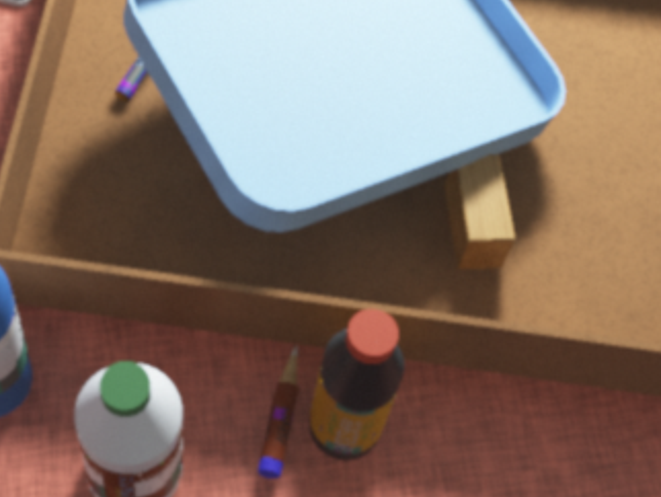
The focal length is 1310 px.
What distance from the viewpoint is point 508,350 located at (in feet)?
3.038

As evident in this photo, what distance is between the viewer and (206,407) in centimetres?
92.9

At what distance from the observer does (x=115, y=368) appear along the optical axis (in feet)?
2.526

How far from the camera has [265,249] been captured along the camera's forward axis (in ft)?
3.239

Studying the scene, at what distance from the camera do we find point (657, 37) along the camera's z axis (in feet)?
3.655

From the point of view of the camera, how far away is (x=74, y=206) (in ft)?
3.242

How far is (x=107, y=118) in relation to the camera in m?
1.027

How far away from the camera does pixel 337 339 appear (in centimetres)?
82.3

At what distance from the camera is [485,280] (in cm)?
99.3
